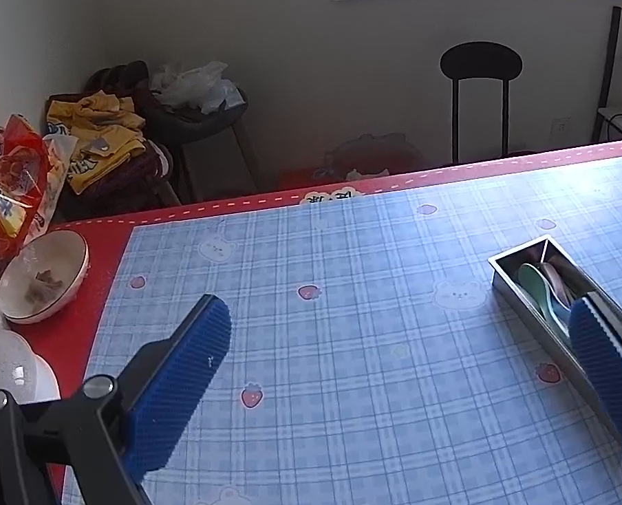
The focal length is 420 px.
The camera sees the point at <62, 264> at a depth of 64.5 cm.
In camera coordinates, the point at <460, 88> has a depth of 126.0 cm.
Seen from the camera, the point at <331, 310> lies at a depth of 52.8 cm.
Of the point at <246, 200> and the point at <544, 43>, the camera is farther from the point at <544, 43>.
The point at <434, 295> appears at a camera distance of 51.4 cm.
